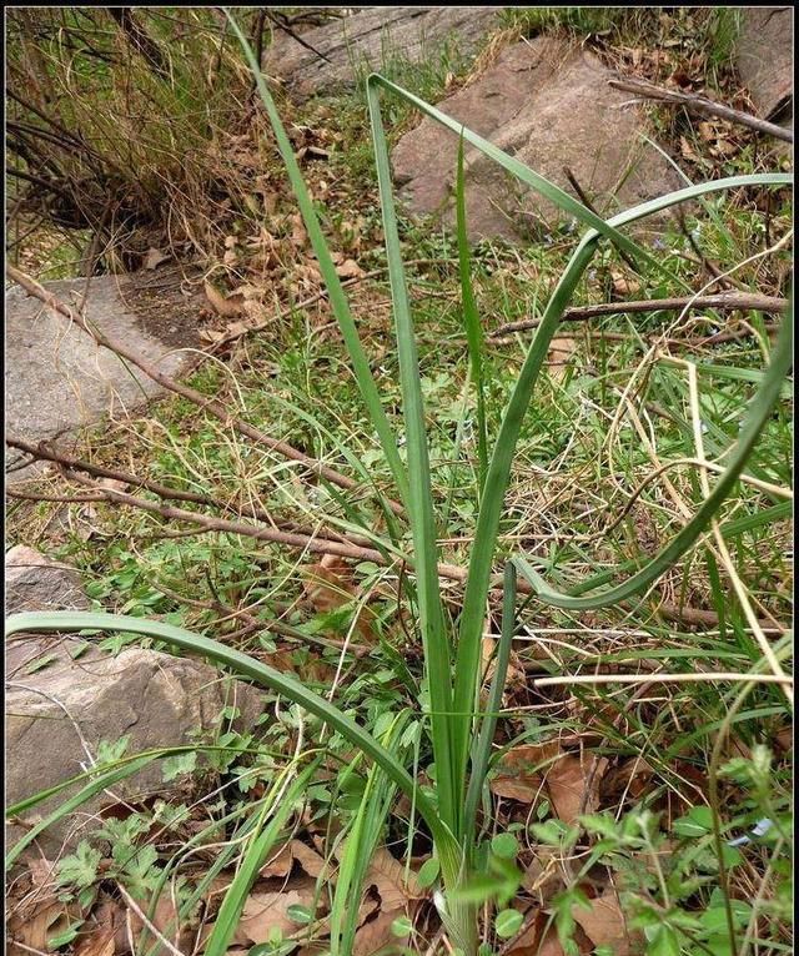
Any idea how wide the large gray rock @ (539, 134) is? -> 38.8 centimeters
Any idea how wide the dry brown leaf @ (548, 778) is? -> 4.3 centimeters
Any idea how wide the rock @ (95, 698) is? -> 15.2 centimeters
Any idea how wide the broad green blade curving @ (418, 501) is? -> 1.0 centimeters
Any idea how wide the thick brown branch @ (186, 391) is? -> 0.9 centimeters
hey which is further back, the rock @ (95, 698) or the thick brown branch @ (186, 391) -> the thick brown branch
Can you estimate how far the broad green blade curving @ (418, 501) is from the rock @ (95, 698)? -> 30.1 centimeters
